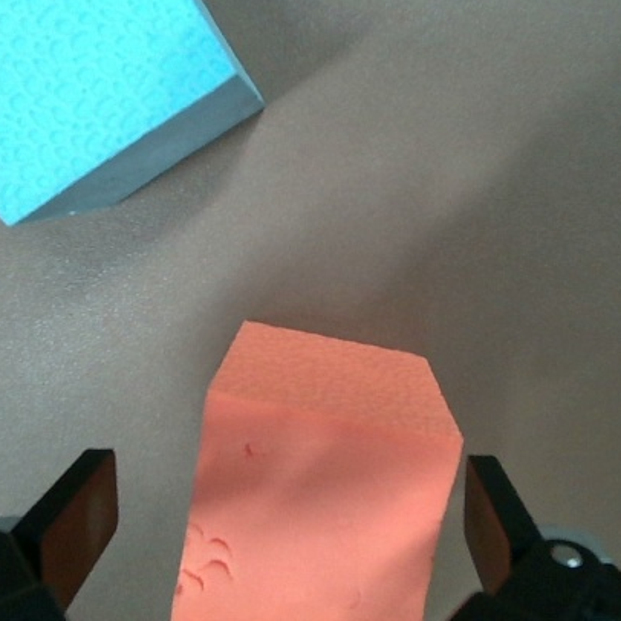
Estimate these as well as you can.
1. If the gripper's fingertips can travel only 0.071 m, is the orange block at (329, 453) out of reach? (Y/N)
N
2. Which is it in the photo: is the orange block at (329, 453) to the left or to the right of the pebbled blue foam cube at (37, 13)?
right
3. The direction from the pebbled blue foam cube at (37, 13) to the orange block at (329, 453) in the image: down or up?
down
